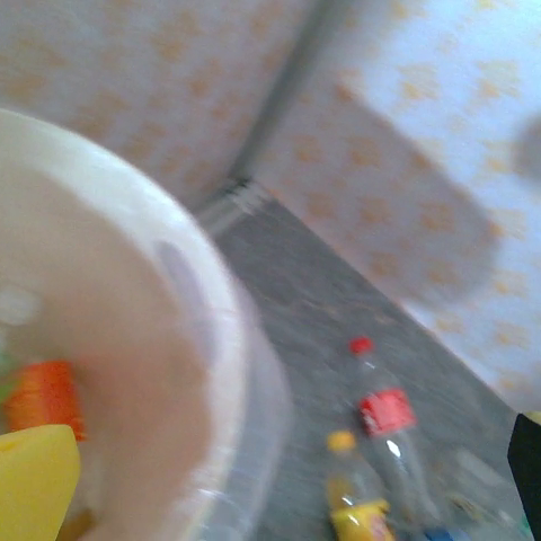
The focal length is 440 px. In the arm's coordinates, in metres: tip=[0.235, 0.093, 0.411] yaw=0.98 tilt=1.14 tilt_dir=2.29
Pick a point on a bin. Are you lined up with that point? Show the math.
Bin: at (213, 338)
Where the gripper would land if it went straight down: below the picture
Error right in the picture ≈ 0.019 m
Error up in the picture ≈ 0.084 m
Picture right, in the arm's axes = (cos(yaw), sin(yaw)) = (cos(0.98), sin(0.98)) = (0.557, 0.830)
Picture up, in the arm's axes = (-sin(yaw), cos(yaw)) = (-0.830, 0.557)
Move = error right × picture right + error up × picture up = 0.019 × (0.557, 0.830) + 0.084 × (-0.830, 0.557) = (-0.059, 0.063) m
New position = tip + move = (0.235, 0.093) + (-0.059, 0.063) = (0.176, 0.156) m
Distance to move = √((-0.059)² + 0.063²) = 0.086 m
Lined up (within 0.02 m)? 0.086 ≥ 0.02, so no
